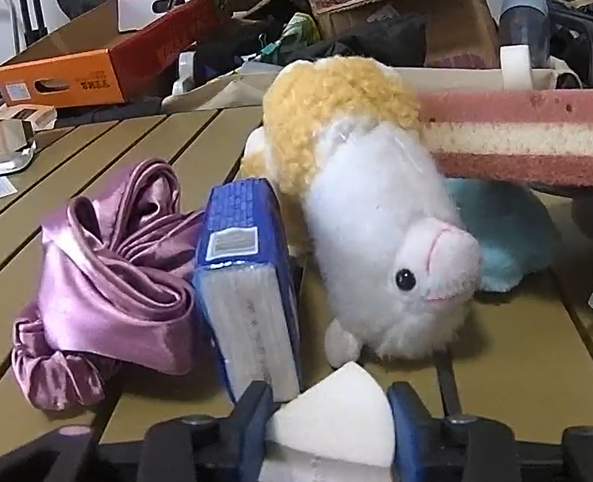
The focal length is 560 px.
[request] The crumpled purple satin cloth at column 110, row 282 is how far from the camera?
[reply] 174 mm
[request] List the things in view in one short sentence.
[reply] There is a purple satin cloth, a blue and white pack, a white and yellow plush toy, a fuzzy teal item, a pink-and-cream layered block, a white wedge in a gripper, a slatted table and some boxes.
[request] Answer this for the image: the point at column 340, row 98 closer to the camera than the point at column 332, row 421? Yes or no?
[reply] no
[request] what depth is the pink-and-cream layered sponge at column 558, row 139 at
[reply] 174 mm
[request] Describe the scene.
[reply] A gripper holds a white wedge-shaped piece above a slatted tan table. In front of it are a shiny purple cloth, a blue and white pack and a white and yellow plush toy, with a pink-and-cream layered block and a fuzzy teal item behind. The background is cluttered with boxes, including an orange one, and other items.
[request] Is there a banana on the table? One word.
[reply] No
